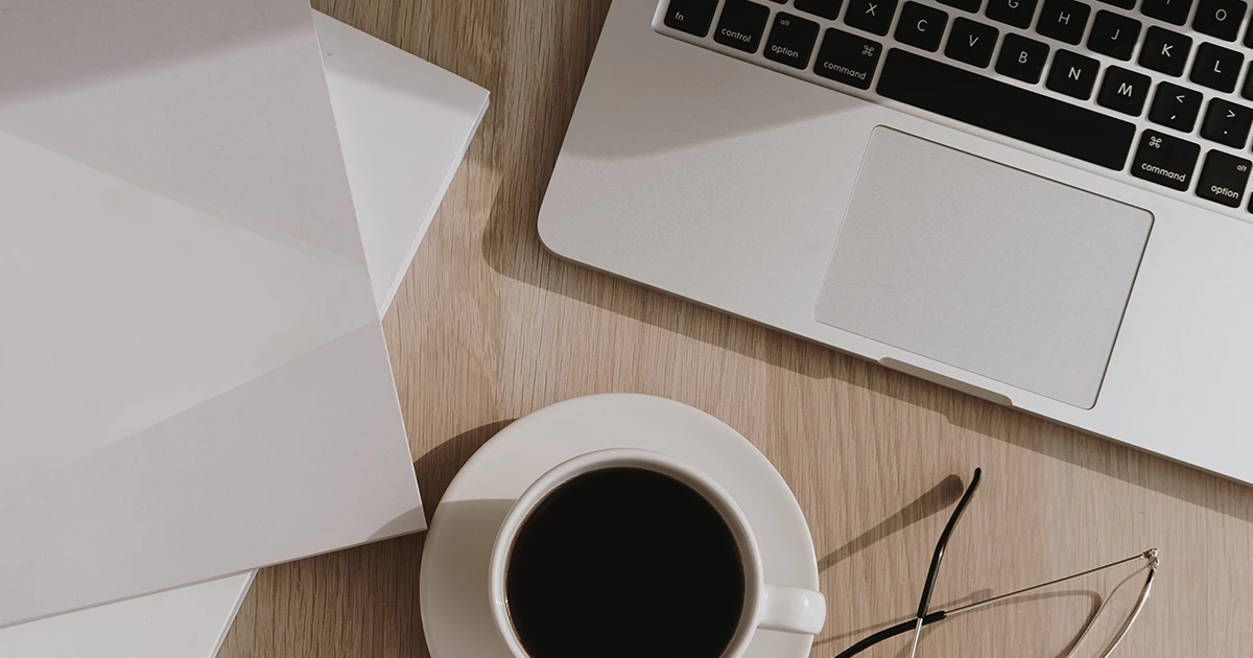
Longest side of the black keyboard key at column 1007, row 108 — how long, in mm? Answer: roughly 92mm
Depth to the black keyboard key at column 1007, row 108, please. Use mm. Answer: roughly 450mm
